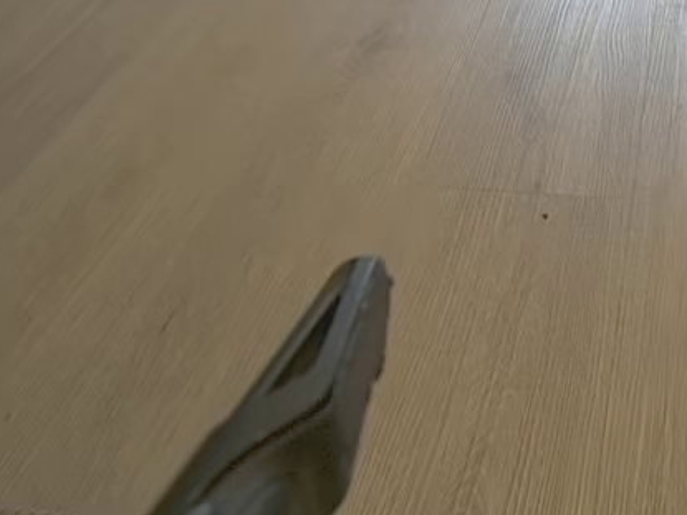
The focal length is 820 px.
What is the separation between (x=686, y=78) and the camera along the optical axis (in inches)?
27.79

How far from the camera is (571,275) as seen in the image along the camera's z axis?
0.59 metres

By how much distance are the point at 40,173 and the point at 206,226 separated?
0.20 m

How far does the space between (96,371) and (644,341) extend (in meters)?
0.38

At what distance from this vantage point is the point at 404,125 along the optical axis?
29.70 inches

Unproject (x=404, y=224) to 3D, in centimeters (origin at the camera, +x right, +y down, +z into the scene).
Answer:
(4.9, -2.6, 66.6)

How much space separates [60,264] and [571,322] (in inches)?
16.36

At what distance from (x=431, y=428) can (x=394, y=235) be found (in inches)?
6.87

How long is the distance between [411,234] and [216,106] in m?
0.28

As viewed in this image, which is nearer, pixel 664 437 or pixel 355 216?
pixel 664 437

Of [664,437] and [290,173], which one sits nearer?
[664,437]

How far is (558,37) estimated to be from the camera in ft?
2.61

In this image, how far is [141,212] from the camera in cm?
75.1

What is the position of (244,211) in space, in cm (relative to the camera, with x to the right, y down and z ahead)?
(-7.9, -4.0, 72.3)

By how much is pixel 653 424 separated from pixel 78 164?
1.868ft

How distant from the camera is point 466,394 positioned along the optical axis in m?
0.55

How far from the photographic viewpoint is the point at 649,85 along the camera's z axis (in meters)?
0.71

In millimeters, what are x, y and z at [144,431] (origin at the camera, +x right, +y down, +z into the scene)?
(-123, 110, 597)

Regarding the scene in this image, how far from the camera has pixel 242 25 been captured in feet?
3.07

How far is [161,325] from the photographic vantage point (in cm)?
65.8
